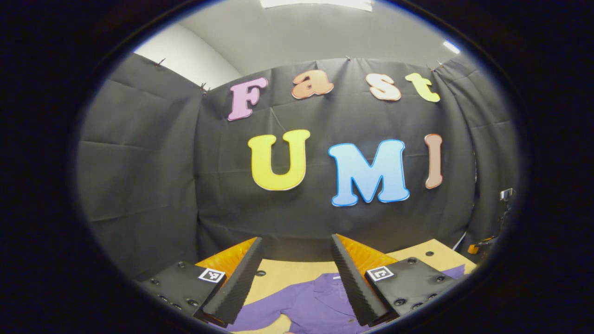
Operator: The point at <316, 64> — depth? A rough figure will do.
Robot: Roughly 81 centimeters
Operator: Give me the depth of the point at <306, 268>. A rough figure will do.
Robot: Roughly 62 centimeters
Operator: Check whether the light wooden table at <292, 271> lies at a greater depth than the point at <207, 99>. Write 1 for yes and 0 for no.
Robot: 0
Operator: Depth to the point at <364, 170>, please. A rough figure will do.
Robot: Roughly 67 centimeters
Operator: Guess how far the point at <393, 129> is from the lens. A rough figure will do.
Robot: Roughly 65 centimeters
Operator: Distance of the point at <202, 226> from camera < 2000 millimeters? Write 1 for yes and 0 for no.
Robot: 1
